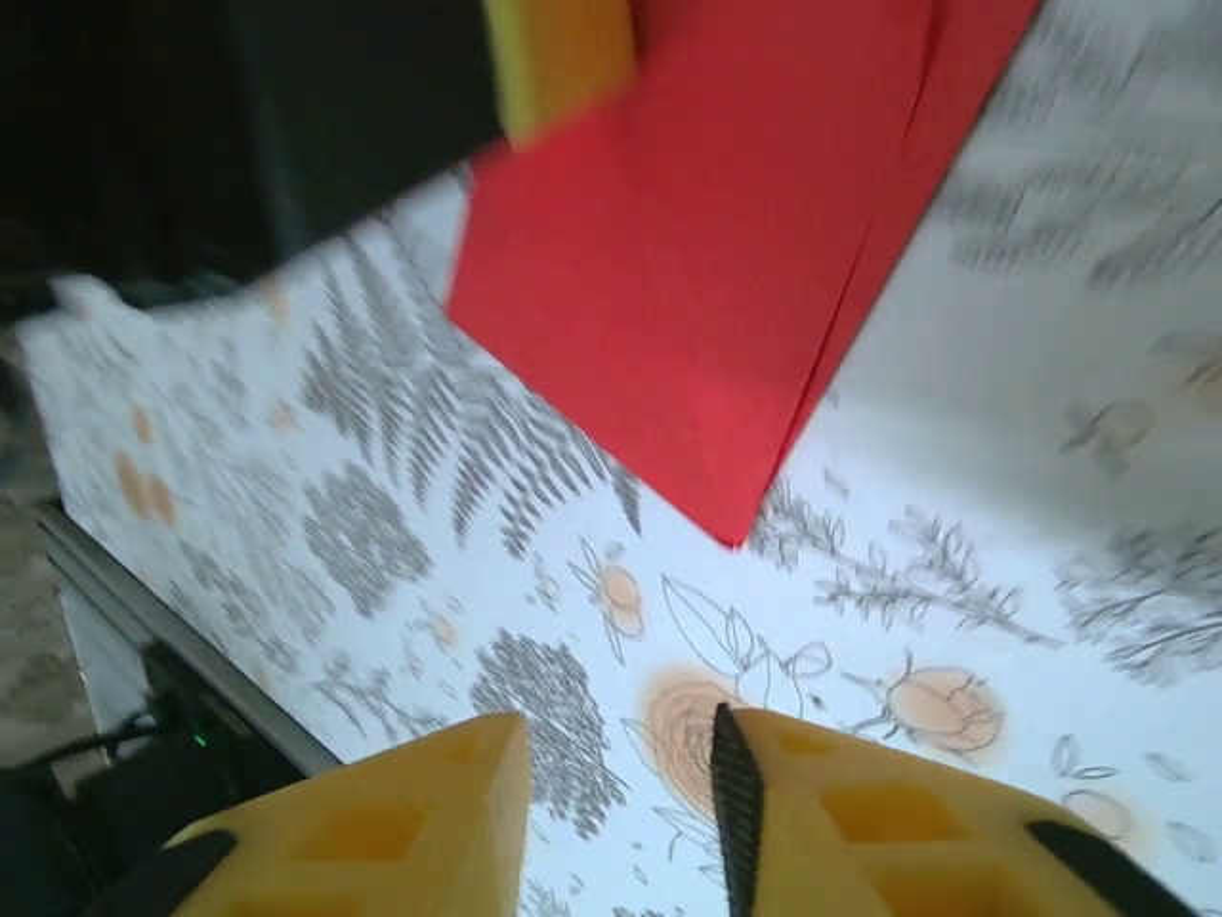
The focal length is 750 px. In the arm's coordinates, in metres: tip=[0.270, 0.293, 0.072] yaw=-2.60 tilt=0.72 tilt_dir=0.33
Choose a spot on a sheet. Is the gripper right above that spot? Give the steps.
Sheet: pixel (707, 268)
Where the gripper would land: (835, 573)
Error right in the image: about -0.028 m
Error up in the image: about 0.054 m
Image right, in the arm's axes = (cos(yaw), sin(yaw)) = (cos(-2.60), sin(-2.60)) = (-0.857, -0.516)
Image up, in the arm's axes = (-sin(yaw), cos(yaw)) = (0.516, -0.857)
Move = error right * image right + error up * image up = -0.028 * (-0.857, -0.516) + 0.054 * (0.516, -0.857) = (0.052, -0.032) m
New position = tip + move = (0.270, 0.293) + (0.052, -0.032) = (0.322, 0.261) m
Length of the move = sqrt(0.052^2 + (-0.032)^2) = 0.061 m
Lined up (within 0.02 m)? 0.061 >= 0.02, so no
